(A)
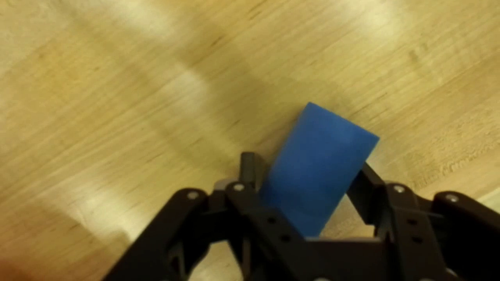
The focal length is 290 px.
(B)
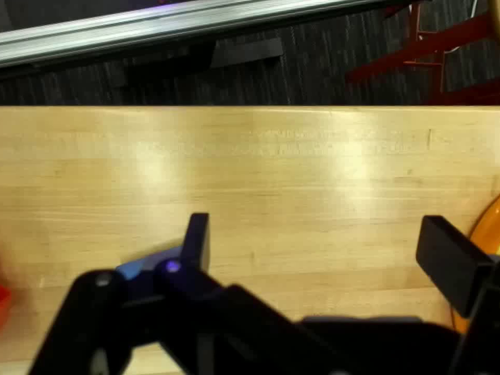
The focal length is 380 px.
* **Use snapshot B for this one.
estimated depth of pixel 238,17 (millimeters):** 444
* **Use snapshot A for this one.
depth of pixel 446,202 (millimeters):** 115
